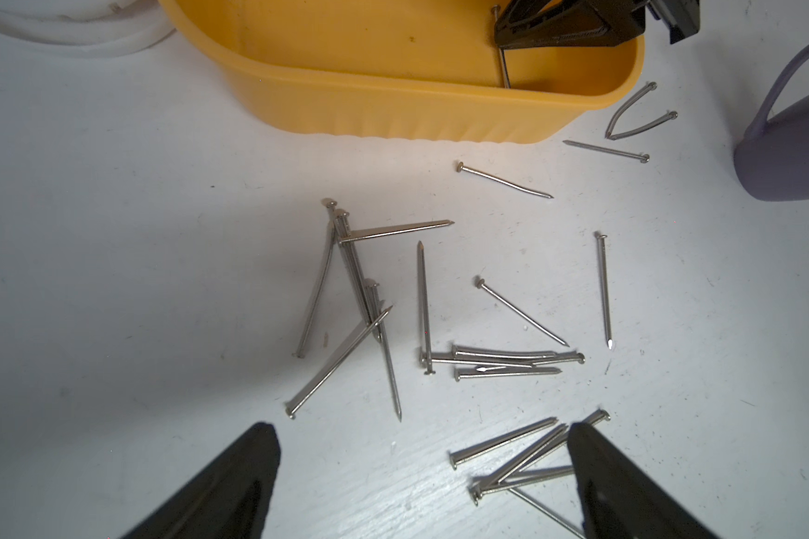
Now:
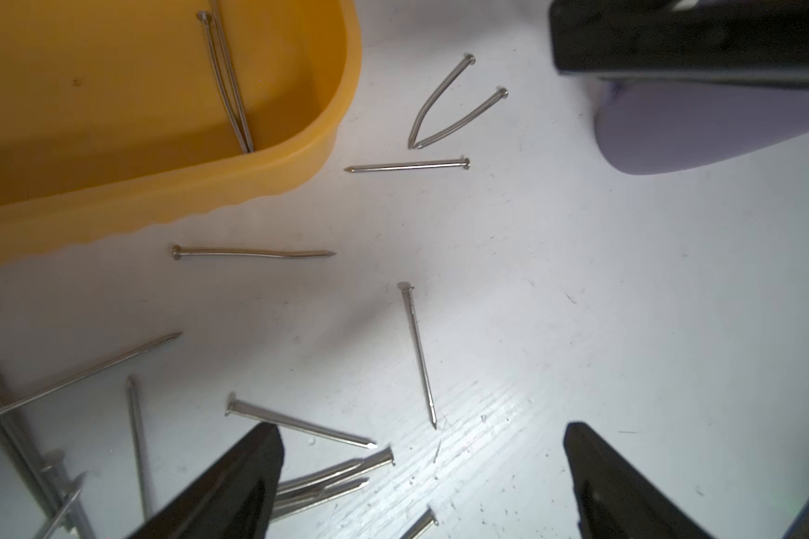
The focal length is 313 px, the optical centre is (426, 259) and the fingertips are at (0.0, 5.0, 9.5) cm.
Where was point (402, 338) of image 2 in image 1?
[590, 272]
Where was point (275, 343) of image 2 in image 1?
[509, 249]
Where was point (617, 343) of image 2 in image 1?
[743, 328]
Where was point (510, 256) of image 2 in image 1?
[668, 235]
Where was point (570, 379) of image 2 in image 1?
[706, 344]
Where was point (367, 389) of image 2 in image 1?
[564, 302]
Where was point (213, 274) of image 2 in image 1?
[476, 188]
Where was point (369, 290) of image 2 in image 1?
[571, 230]
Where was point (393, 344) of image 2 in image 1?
[584, 275]
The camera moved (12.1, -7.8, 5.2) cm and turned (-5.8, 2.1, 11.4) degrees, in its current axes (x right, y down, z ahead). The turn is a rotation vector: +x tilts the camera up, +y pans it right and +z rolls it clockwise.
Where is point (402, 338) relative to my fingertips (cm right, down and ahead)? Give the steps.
Same point in image 1: (590, 272)
Lens distortion: small
Without the rotation = (590, 272) rotated by (5.8, -2.1, -11.4) degrees = (573, 209)
Shift in x = 573 - 402 = 171 px
Pixels from centre = 573 - 426 = 147 px
Depth = (focal length * move right - pixels from centre * move ahead) / shift = (313 * 12.1 - 147 * 5.2) / 171 = (3787.3 - 764.4) / 171 = 3022.9 / 171 = 17.7 cm
Right of the camera ~ -1.4 cm
Down from the camera ~ 4.2 cm
From the fingertips = (right, down, depth) - fingertips = (-1.4, 4.2, 17.7) - (0.0, 5.0, 9.5) = (-1.4, -0.8, 8.2) cm
Between the fingers? no
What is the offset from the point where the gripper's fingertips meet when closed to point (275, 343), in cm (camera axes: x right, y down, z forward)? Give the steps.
Same point in image 1: (509, 249)
Lens distortion: small
Without the rotation = (509, 249) rotated by (5.8, -2.1, -11.4) degrees = (491, 202)
Shift in x = 491 - 275 = 216 px
Pixels from centre = 491 - 426 = 65 px
Depth = (focal length * move right - pixels from centre * move ahead) / shift = (313 * 12.1 - 65 * 5.2) / 216 = (3787.3 - 338) / 216 = 3449.3 / 216 = 16.0 cm
Right of the camera ~ -7.7 cm
Down from the camera ~ 4.0 cm
From the fingertips = (right, down, depth) - fingertips = (-7.7, 4.0, 16.0) - (0.0, 5.0, 9.5) = (-7.7, -1.0, 6.5) cm
Between the fingers? no
